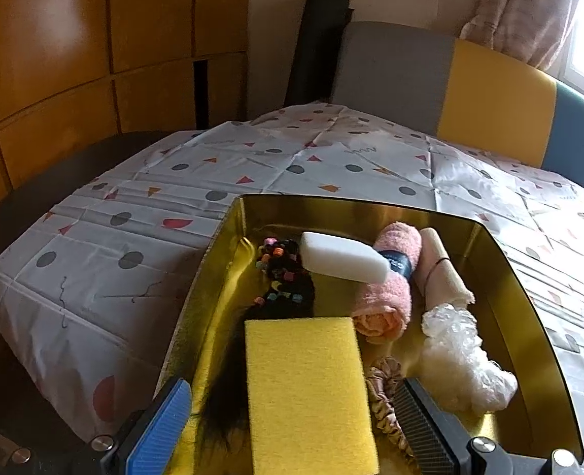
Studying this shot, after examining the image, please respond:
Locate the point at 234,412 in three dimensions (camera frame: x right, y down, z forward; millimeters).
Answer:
(-39, 116, 184)

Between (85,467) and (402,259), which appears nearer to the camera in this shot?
(85,467)

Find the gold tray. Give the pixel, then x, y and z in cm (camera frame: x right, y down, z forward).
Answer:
[526, 305], at (20.5, 4.9, 21.1)

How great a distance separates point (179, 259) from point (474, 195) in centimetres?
51.2

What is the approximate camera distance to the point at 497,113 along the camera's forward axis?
2.616 feet

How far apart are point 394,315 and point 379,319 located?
0.01 m

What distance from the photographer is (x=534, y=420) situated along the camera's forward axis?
16.0cm

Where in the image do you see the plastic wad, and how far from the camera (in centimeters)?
(461, 359), 17.6 centimeters

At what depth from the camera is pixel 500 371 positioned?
0.17m

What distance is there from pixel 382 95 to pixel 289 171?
2.181ft

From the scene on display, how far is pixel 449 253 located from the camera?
0.33m

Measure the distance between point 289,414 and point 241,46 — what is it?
149.3 cm

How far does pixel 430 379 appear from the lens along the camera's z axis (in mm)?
191

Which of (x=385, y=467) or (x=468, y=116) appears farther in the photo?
(x=468, y=116)

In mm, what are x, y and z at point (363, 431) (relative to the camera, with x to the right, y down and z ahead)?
(40, 105, 145)

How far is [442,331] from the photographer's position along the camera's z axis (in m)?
0.19

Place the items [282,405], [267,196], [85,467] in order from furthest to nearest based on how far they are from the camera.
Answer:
[267,196] > [282,405] > [85,467]

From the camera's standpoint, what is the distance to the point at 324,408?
0.499 ft

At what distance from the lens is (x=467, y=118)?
85.0cm
